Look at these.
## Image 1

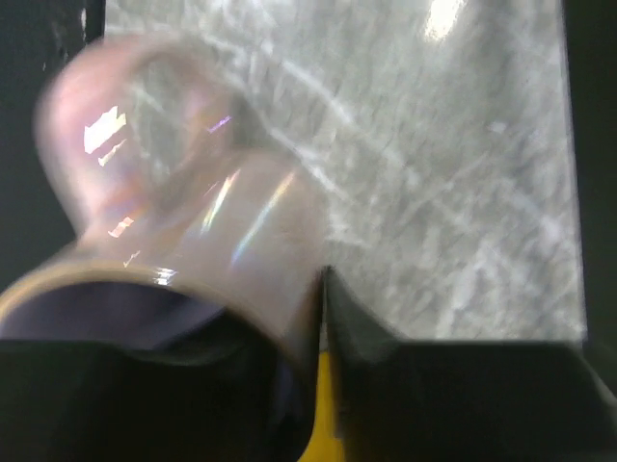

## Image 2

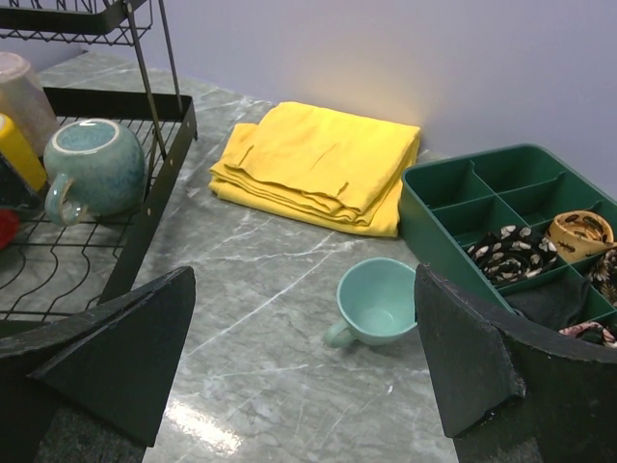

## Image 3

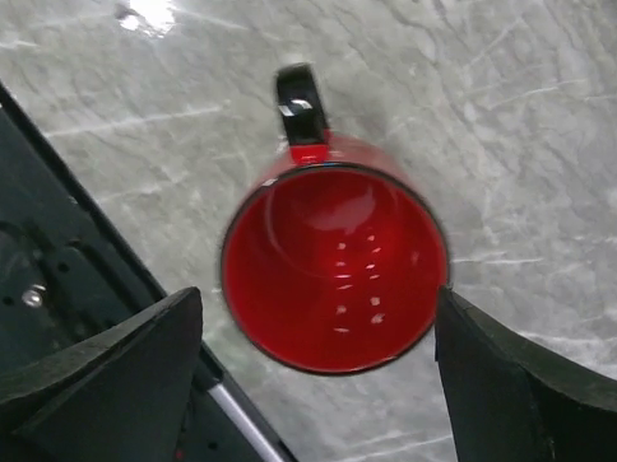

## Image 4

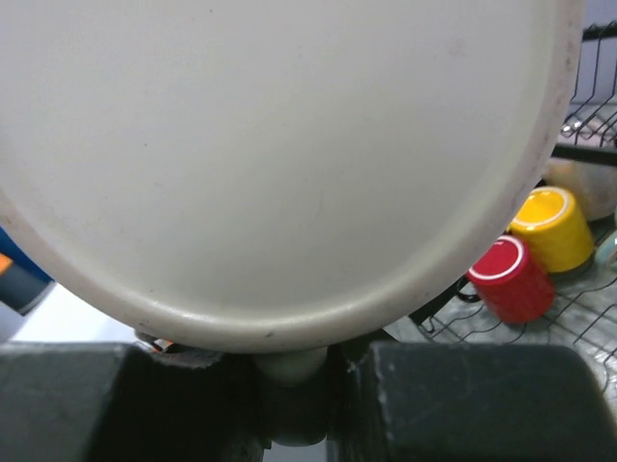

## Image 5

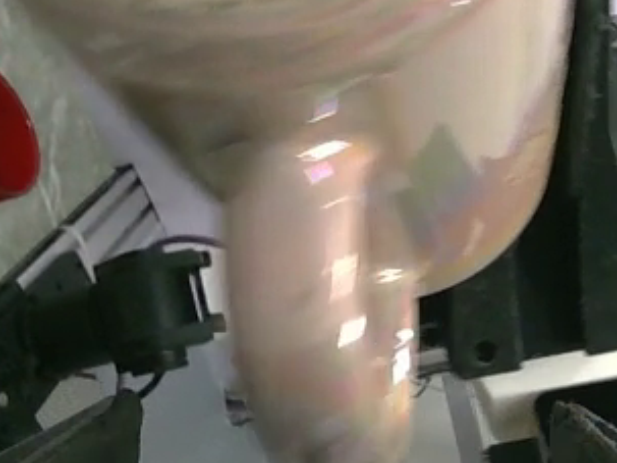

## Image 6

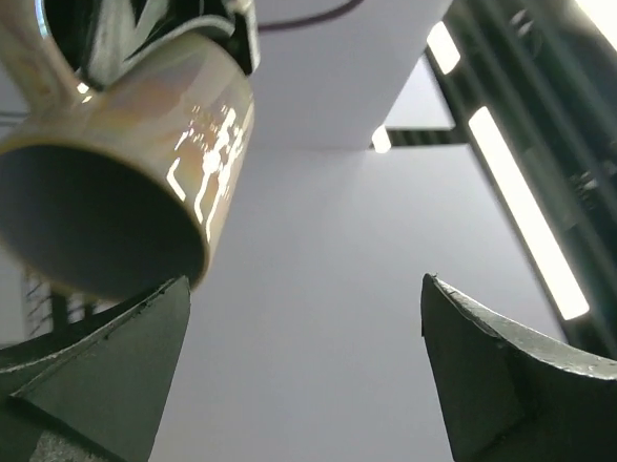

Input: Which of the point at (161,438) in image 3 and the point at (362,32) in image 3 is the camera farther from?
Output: My answer is the point at (362,32) in image 3.
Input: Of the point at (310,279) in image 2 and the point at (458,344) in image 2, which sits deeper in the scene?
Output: Probably the point at (310,279) in image 2.
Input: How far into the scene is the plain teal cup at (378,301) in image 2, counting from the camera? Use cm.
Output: It's about 41.6 centimeters away.
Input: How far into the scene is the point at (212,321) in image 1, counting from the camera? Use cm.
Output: Around 9.1 centimeters.
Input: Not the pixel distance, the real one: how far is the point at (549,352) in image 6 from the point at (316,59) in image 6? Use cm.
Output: roughly 84.9 centimeters
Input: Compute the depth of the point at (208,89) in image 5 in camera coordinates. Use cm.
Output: Roughly 9.9 centimeters from the viewpoint.
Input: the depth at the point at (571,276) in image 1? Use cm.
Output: Approximately 20.2 centimeters.
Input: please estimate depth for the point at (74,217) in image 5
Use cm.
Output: The depth is 74.5 centimeters.
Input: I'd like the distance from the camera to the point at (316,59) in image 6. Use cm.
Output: Looks like 84.1 centimeters.
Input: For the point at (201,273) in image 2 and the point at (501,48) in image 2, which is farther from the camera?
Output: The point at (501,48) in image 2 sits farther back.
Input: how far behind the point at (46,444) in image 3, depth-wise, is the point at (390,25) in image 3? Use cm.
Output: Roughly 16.6 centimeters farther from the camera.
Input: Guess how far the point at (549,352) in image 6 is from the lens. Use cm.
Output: Maybe 7.9 centimeters.
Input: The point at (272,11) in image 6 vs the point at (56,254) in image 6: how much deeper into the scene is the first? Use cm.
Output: 51.8 centimeters farther.
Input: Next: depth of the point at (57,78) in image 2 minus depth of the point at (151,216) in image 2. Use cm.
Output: I'd say 30.4 centimeters.
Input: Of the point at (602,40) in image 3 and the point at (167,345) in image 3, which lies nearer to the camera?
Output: The point at (167,345) in image 3 is the nearer one.
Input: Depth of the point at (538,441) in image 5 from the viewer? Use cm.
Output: The depth is 24.7 centimeters.
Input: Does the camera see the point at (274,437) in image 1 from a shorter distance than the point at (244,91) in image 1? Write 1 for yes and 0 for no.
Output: 1
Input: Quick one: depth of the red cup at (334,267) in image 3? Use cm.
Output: Maybe 27.0 centimeters.
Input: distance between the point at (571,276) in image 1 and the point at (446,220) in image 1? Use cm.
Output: About 7.8 centimeters.
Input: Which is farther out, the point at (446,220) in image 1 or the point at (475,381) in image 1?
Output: The point at (446,220) in image 1, it's more distant.
